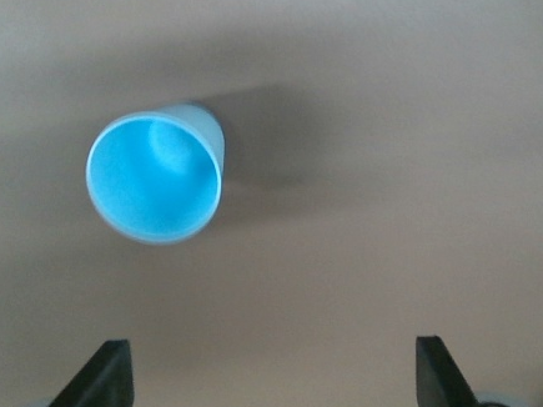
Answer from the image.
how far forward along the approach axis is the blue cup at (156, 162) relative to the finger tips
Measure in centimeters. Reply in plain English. The approach depth from the fingertips to the blue cup at (156, 162) is about 19.1 centimeters.
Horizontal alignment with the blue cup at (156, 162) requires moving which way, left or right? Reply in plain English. In the photo, the blue cup at (156, 162) is found to the left of the gripper.
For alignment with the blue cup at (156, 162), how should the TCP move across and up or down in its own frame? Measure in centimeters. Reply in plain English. To center the blue cup at (156, 162) on the tool axis, the gripper moves 9.6 centimeters to the left and 4.2 centimeters up.
